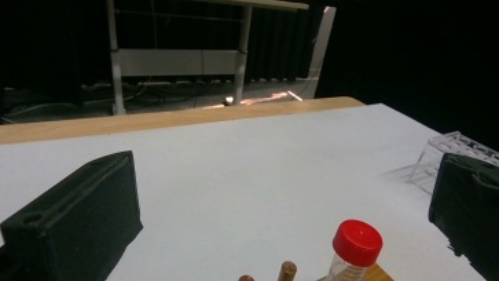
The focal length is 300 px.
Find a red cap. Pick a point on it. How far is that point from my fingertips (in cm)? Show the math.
Where the fingertips would meet: at (281, 172), depth ≈ 11.4 cm
Red cap: at (358, 241), depth ≈ 13.4 cm
Ahead = object depth - fingertip depth = 13.4 - 11.4 = 2.0 cm
Right of the fingertips ≈ 3.6 cm
Down from the fingertips ≈ 3.3 cm
Straight-line distance = sqrt(ahead^2 + right^2 + down^2) = sqrt(2.0^2 + 3.6^2 + 3.3^2) = 5.3 cm
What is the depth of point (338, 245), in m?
0.14
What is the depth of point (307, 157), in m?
0.45
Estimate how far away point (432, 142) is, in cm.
39.9
